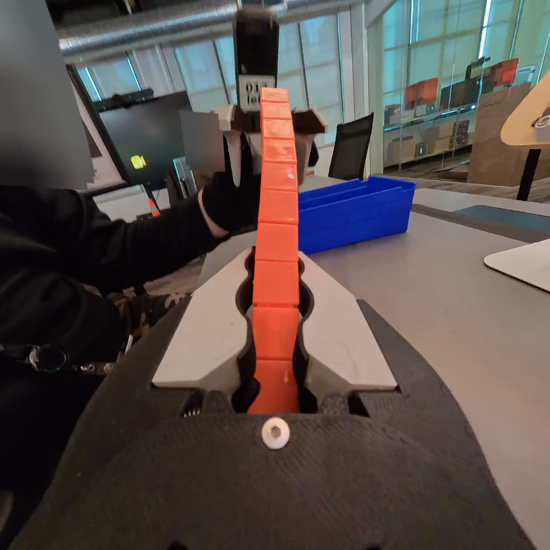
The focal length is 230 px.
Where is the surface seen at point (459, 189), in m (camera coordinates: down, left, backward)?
(-1.061, -2.290, -2.872)

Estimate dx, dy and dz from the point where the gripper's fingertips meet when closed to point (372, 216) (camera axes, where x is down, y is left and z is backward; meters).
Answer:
(-0.107, -0.202, -0.329)

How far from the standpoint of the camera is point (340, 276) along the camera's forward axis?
1.340ft

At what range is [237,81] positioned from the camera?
0.250m

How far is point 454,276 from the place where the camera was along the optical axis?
1.111 ft

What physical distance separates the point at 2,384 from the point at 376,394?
0.927ft

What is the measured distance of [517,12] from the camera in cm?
385.8

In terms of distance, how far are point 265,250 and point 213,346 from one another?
0.170 feet

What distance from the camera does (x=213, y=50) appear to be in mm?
4072

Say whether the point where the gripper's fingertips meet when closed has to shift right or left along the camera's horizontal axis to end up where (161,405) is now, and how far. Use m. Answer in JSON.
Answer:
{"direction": "left", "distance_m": 0.029}

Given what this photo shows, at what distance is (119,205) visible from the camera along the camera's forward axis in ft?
14.722

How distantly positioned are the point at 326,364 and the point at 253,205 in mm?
260

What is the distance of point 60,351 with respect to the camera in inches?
8.77

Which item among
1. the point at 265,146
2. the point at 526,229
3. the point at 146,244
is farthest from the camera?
the point at 526,229

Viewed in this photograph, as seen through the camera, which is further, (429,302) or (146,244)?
(146,244)

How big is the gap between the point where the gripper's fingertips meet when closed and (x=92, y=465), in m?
0.124

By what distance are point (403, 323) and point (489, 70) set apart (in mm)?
6366

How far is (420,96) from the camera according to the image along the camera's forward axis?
4311 mm

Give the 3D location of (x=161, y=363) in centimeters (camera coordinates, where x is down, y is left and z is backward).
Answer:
(2.6, 3.4, -6.8)

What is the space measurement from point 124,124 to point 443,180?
4.605 meters

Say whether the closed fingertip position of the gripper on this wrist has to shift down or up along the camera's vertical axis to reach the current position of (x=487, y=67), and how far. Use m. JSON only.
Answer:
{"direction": "up", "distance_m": 3.632}

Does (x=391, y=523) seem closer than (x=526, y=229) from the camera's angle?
Yes

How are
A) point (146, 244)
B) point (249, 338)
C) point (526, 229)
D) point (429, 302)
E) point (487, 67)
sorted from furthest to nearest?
point (487, 67) → point (526, 229) → point (146, 244) → point (429, 302) → point (249, 338)

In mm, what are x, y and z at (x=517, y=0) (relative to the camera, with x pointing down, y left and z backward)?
(-4536, -4002, -3808)

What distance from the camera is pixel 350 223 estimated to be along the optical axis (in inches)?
19.09

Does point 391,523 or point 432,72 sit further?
point 432,72

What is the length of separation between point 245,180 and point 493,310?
1.077ft
